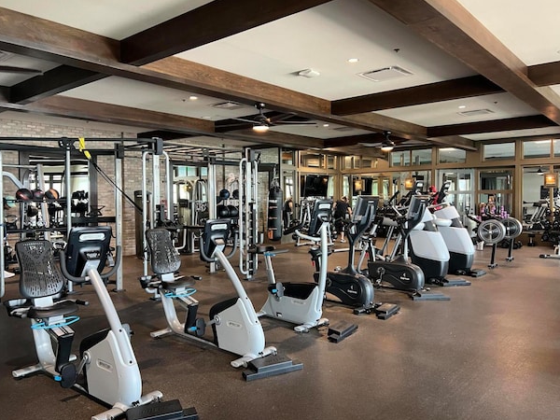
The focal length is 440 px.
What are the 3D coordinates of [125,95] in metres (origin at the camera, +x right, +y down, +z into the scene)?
(-2.33, -1.72, 6.60)

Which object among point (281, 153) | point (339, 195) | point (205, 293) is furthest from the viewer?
point (339, 195)

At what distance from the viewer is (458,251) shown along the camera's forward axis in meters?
7.47

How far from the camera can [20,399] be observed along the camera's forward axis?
9.91ft

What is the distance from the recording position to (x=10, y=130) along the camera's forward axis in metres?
8.07

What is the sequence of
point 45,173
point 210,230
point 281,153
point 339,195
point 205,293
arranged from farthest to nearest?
1. point 339,195
2. point 281,153
3. point 45,173
4. point 205,293
5. point 210,230

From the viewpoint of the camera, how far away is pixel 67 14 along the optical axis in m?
3.63

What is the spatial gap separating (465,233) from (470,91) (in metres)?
2.69

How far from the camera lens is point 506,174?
1209cm

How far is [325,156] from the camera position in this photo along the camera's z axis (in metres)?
14.1

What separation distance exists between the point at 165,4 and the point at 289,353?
310 cm

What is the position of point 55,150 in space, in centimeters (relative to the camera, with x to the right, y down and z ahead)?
(-289, -76, 564)

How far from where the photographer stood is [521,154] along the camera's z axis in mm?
11642

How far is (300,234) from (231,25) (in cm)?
232

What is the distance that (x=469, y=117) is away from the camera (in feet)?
28.7

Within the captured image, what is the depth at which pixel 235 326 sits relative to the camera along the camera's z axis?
370 cm

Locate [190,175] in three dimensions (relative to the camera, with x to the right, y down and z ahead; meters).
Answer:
(-2.30, -0.88, 11.32)

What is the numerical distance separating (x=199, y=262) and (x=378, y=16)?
6237mm

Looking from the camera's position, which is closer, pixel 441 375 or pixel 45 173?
pixel 441 375

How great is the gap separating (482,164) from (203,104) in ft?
28.2

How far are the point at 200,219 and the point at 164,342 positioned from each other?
5.82 metres

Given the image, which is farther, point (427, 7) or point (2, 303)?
point (2, 303)

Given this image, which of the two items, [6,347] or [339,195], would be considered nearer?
[6,347]
